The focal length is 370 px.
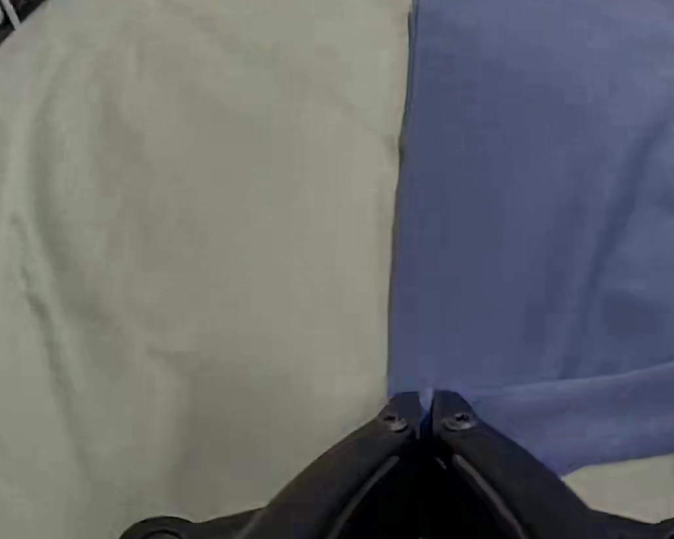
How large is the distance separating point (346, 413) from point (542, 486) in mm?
74

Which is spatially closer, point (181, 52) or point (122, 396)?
point (122, 396)

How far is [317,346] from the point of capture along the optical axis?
0.438 ft

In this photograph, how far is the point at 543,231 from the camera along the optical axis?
135mm

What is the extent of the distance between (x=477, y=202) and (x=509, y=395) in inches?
3.13

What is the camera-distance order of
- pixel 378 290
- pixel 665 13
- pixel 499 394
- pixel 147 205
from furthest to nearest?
pixel 665 13, pixel 147 205, pixel 378 290, pixel 499 394

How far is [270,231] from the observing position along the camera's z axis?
0.513 ft

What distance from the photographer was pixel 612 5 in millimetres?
212

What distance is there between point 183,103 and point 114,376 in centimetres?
15.7

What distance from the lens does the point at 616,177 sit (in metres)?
0.14

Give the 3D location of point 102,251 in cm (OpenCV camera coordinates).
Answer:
(-11.8, -0.6, 16.6)

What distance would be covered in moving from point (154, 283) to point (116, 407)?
56 millimetres

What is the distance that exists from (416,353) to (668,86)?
0.823 ft

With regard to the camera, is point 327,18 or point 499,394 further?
point 327,18

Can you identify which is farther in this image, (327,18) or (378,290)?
(327,18)

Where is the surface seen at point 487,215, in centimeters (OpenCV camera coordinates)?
(6.1, -2.2, 14.2)

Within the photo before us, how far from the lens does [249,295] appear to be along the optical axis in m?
0.14

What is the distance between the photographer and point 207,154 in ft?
0.59

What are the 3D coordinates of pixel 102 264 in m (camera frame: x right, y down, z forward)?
(-0.115, 0.001, 0.163)

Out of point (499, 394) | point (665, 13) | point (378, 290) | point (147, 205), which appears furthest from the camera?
point (665, 13)

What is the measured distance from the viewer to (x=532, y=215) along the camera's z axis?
13.9cm

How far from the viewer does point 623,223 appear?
130 millimetres

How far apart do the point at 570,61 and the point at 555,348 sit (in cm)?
18.9
